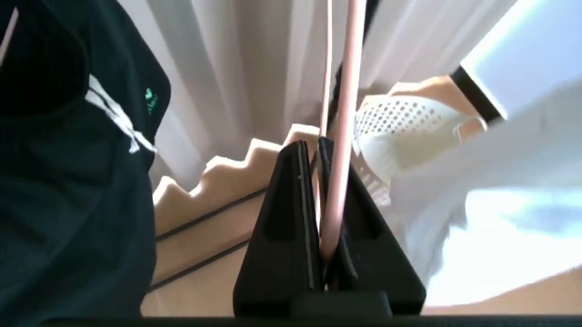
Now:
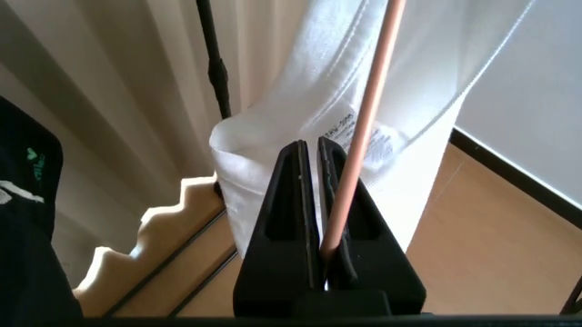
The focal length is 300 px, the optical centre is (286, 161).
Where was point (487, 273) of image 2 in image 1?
out of view
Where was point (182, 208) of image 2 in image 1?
[245, 166]
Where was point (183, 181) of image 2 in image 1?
[253, 141]
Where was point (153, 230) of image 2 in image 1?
[214, 177]
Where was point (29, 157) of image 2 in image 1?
[146, 96]
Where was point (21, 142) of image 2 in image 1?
[144, 82]
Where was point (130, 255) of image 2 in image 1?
[189, 193]
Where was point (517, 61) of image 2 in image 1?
out of view
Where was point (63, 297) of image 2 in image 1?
[150, 239]
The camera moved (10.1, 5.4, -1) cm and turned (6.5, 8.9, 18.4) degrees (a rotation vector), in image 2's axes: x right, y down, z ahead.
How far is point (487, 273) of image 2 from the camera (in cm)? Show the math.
In image 1: out of view, so can't triangulate
Depth ≈ 119.4 cm
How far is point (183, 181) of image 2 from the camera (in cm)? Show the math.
In image 1: (253, 141)
Lens distortion: small
With the camera's turn undone = (253, 141) rotated by (-6.5, -8.9, -18.4) degrees = (206, 194)
Parallax in x = 206 - 183 = 23 px
Pixels from centre = 206 - 286 = -80 px
Depth = (focal length * move right - pixels from centre * move ahead) / parallax = (300 * 10.1 - (-80) * (-1)) / 23 = (3030 - 80) / 23 = 2950 / 23 = 128.3 cm
